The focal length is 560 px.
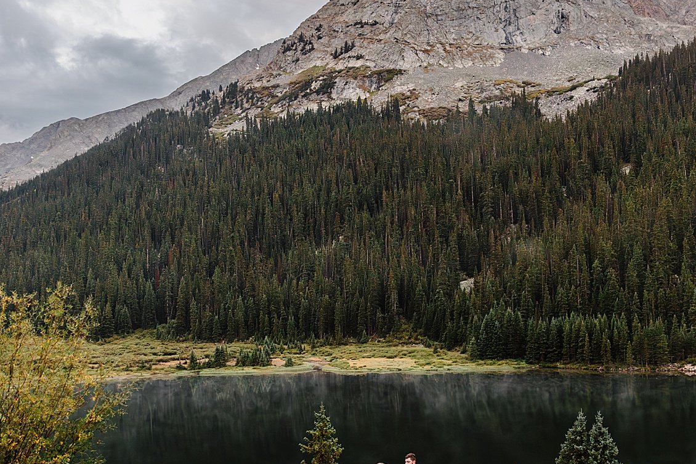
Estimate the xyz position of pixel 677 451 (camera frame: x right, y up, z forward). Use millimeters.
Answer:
(22377, -14898, 35866)

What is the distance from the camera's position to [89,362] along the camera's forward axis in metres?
14.5

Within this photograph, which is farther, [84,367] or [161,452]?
[161,452]

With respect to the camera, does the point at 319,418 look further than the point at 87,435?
Yes

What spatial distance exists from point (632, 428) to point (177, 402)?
5070 cm

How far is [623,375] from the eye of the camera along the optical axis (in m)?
75.7

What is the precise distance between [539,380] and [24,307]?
70.7 metres

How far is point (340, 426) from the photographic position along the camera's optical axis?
4753 cm

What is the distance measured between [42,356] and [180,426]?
45513mm

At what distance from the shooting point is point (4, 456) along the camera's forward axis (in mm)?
10411

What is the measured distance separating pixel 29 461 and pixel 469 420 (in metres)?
44.2

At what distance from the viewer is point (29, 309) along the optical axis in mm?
14897

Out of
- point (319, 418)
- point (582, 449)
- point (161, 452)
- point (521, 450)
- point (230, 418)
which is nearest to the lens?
point (319, 418)

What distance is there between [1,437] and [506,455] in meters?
33.4

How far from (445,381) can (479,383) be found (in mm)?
5182

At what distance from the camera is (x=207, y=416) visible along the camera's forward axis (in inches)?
2265

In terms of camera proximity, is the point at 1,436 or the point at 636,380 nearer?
the point at 1,436

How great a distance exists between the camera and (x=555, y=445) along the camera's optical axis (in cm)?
3847

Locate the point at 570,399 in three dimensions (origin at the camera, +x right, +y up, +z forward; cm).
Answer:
(2402, -1805, 5786)

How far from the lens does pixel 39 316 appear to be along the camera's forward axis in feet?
43.6

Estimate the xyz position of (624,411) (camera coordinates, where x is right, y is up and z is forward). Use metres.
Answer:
(26.01, -16.91, 50.20)

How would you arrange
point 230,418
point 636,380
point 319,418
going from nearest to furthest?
point 319,418 < point 230,418 < point 636,380

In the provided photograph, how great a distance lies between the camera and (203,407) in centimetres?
6335
